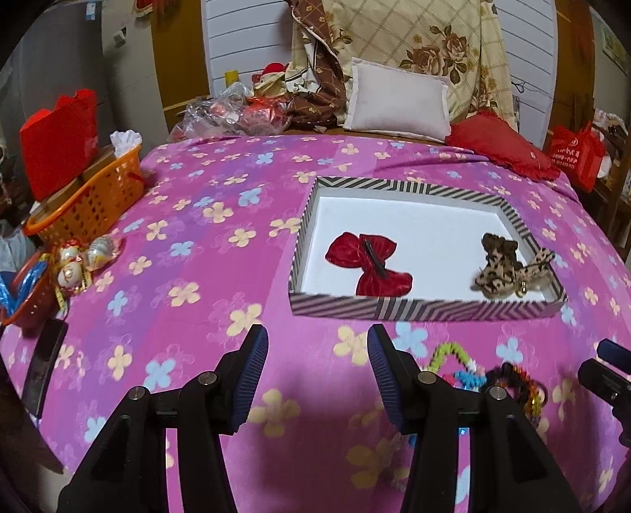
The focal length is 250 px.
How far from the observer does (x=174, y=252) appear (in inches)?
12.15

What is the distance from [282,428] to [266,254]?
0.20 meters

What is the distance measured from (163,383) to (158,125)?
1485mm

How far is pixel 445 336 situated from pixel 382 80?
94.7 cm

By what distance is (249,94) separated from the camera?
818 millimetres

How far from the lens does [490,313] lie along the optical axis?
0.643 ft

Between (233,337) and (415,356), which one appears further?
(233,337)

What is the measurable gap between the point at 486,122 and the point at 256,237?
2.833 feet

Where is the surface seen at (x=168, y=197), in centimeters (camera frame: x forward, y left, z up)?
(43.6, 30.0, 12.1)

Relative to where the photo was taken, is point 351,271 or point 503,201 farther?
point 503,201

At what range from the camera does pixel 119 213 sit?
40.2 centimetres

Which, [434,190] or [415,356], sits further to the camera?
[434,190]

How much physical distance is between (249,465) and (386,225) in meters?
0.31

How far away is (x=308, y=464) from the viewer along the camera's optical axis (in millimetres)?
133

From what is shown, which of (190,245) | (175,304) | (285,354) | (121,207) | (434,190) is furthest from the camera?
(121,207)

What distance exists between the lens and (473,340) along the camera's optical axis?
7.73 inches

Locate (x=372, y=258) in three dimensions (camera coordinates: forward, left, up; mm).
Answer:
(256, -59, -2)

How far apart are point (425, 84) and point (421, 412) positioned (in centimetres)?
108.0

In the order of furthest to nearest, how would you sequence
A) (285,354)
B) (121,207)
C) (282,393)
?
(121,207) > (285,354) > (282,393)

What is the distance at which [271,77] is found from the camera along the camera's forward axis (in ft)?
2.71

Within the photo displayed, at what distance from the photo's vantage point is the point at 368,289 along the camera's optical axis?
0.755ft

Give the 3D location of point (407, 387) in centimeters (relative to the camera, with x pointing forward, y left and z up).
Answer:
(7.0, -3.0, -4.3)

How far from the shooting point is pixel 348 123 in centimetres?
79.8
